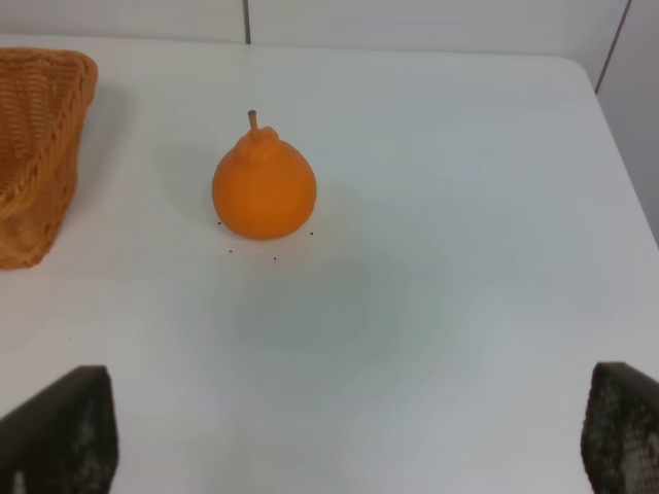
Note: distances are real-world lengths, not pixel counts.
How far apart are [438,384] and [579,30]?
17.96 inches

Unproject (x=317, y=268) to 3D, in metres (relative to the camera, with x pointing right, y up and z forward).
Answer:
(-0.011, -0.016, 0.491)

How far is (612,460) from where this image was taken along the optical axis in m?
0.117

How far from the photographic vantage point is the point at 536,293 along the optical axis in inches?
18.82

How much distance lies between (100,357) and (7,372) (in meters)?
0.060

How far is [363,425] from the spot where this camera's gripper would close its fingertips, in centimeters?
29.7

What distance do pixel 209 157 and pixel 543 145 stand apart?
0.312 m

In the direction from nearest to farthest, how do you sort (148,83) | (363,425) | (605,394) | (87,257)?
1. (605,394)
2. (363,425)
3. (87,257)
4. (148,83)

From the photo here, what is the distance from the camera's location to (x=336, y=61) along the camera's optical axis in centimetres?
68.5

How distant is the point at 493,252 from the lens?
505 mm

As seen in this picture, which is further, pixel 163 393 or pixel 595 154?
pixel 595 154

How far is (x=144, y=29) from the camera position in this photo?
701 mm

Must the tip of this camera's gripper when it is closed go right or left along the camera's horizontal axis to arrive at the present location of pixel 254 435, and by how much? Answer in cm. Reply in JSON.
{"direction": "left", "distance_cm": 5.1}

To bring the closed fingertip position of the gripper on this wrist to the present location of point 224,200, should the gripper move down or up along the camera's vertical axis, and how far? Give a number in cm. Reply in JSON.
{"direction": "up", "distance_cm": 6.7}

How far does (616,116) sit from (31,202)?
0.641 meters

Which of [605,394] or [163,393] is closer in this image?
[605,394]

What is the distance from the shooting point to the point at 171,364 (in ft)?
1.417

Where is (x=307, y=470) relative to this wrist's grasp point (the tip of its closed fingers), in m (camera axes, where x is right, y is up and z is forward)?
(-0.017, -0.106, 0.265)

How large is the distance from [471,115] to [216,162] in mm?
254

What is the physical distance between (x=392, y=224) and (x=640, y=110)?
40.5cm

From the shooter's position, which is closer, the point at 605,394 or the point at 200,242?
the point at 605,394

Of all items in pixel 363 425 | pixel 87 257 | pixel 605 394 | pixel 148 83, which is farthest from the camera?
pixel 148 83

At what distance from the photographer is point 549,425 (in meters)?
0.408

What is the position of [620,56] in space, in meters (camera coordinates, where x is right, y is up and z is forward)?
(0.316, 0.210, 0.694)

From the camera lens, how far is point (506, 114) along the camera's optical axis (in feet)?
2.056

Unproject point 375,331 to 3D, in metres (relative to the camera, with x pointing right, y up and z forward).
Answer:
(0.031, -0.061, 0.453)

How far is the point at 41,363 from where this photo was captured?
1.412ft
